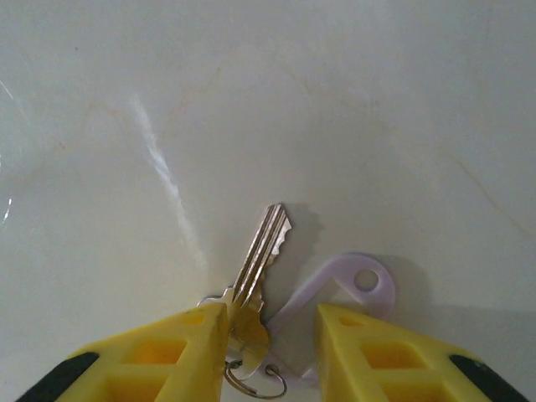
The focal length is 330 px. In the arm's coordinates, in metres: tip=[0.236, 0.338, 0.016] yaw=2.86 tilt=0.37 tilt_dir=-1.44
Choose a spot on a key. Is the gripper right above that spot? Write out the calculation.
Key: pixel (266, 243)
Spot straight below the gripper: (272, 313)
Error right in the image ≈ -0.001 m
Error up in the image ≈ 0.022 m
Image right, in the arm's axes = (cos(yaw), sin(yaw)) = (cos(2.86), sin(2.86)) = (-0.961, 0.278)
Image up, in the arm's axes = (-sin(yaw), cos(yaw)) = (-0.278, -0.961)
Move = error right · image right + error up · image up = -0.001 · (-0.961, 0.278) + 0.022 · (-0.278, -0.961) = (-0.005, -0.021) m
Goal = tip + move = (0.236, 0.338) + (-0.005, -0.021) = (0.231, 0.317) m
Length of the move = √((-0.005)² + (-0.021)²) = 0.022 m
Lined up (within 0.02 m)? 0.022 ≥ 0.02, so no
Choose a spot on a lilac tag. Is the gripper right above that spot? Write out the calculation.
Lilac tag: pixel (356, 286)
Spot straight below the gripper: (272, 313)
Error right in the image ≈ 0.024 m
Error up in the image ≈ 0.010 m
Image right, in the arm's axes = (cos(yaw), sin(yaw)) = (cos(2.86), sin(2.86)) = (-0.961, 0.278)
Image up, in the arm's axes = (-sin(yaw), cos(yaw)) = (-0.278, -0.961)
Move = error right · image right + error up · image up = 0.024 · (-0.961, 0.278) + 0.010 · (-0.278, -0.961) = (-0.026, -0.003) m
Goal = tip + move = (0.236, 0.338) + (-0.026, -0.003) = (0.210, 0.335) m
Length of the move = √((-0.026)² + (-0.003)²) = 0.026 m
Lined up (within 0.02 m)? 0.026 ≥ 0.02, so no
